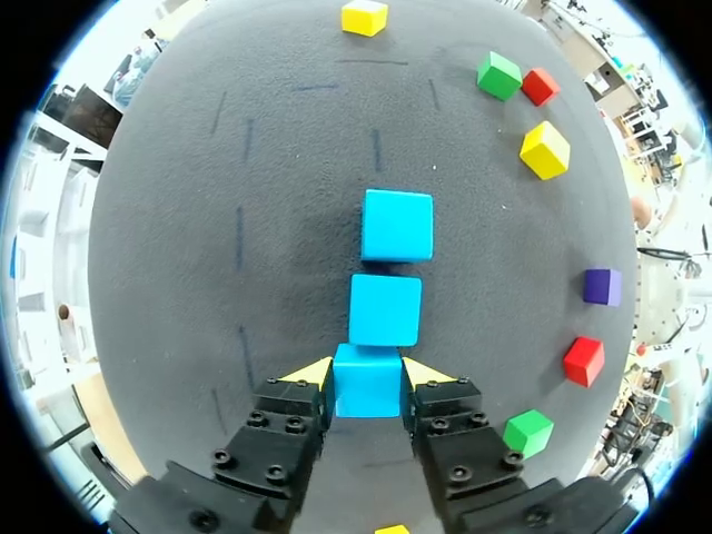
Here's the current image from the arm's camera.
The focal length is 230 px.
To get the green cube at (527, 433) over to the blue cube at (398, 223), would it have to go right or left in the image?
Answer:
Left
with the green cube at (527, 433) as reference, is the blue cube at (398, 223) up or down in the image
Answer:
Up
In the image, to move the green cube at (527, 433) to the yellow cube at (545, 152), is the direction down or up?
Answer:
Up
